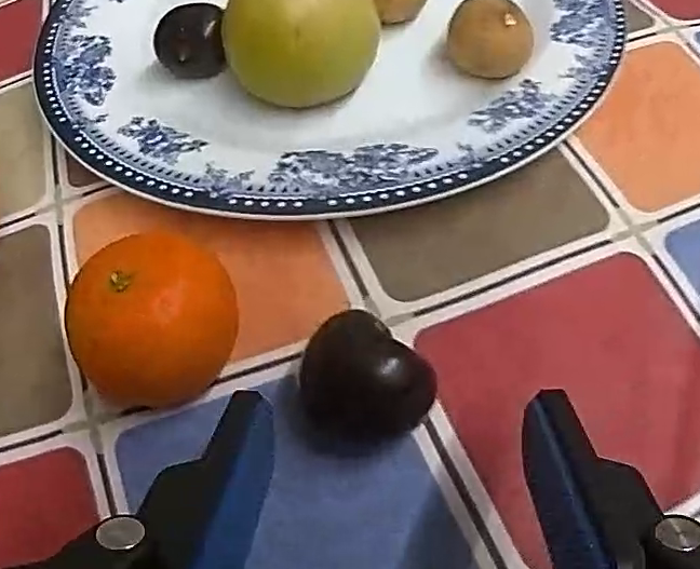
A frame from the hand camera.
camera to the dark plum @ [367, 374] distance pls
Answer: Roughly 13.3 centimeters
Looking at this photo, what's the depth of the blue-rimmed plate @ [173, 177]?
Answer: Roughly 17.9 centimeters
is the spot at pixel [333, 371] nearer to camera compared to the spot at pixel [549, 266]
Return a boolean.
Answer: True
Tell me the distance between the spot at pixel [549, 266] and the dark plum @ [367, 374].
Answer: Roughly 6.5 centimeters
